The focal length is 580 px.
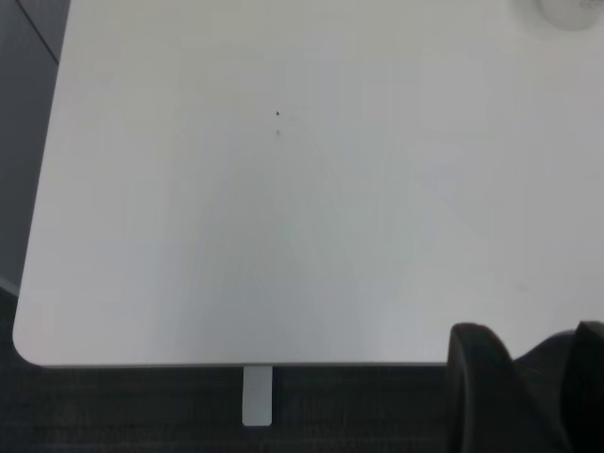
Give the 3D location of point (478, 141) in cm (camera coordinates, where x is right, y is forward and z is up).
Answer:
(15.4, 52.5, 8.4)

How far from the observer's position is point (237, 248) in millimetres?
494

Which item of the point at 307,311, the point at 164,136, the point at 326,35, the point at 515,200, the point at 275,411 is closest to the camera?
the point at 307,311

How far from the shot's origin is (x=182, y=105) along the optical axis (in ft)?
1.793

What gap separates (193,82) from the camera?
556mm

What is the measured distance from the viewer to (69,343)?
18.47 inches

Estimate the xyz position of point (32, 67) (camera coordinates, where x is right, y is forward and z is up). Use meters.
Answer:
(-0.446, 0.945, 0.269)

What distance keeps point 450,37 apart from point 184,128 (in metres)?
0.272

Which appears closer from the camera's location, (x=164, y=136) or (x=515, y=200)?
(x=515, y=200)

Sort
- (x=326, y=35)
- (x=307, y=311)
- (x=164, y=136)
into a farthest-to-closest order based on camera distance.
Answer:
(x=326, y=35), (x=164, y=136), (x=307, y=311)

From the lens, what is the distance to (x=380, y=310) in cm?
47.1

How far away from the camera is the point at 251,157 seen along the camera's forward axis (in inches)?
20.68

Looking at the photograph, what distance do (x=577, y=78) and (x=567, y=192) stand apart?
0.393 ft

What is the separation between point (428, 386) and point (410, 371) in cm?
4.6

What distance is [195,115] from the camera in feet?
1.780

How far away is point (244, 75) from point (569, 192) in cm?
31.4

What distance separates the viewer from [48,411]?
1.165 metres

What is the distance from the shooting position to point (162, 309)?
1.564 ft

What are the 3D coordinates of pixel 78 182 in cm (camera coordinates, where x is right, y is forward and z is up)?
(-20.5, 52.1, 4.6)

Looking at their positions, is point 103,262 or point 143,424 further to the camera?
point 143,424

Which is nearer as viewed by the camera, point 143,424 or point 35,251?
point 35,251

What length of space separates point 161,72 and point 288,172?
0.164 metres

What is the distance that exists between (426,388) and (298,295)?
30.23 inches
